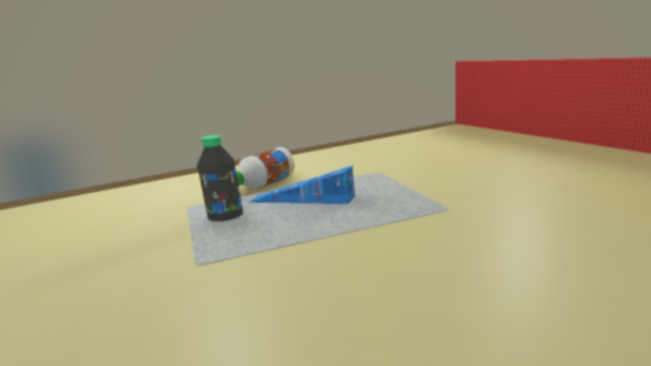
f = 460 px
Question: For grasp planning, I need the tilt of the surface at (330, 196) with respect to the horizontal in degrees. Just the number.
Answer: 90

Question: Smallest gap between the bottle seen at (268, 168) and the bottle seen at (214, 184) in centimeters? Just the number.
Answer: 7.5

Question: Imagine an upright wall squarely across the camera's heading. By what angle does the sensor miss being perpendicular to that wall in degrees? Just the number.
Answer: 74

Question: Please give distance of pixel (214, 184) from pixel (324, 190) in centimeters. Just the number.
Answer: 18.3

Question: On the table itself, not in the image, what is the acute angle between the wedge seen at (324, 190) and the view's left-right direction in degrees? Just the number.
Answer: 19

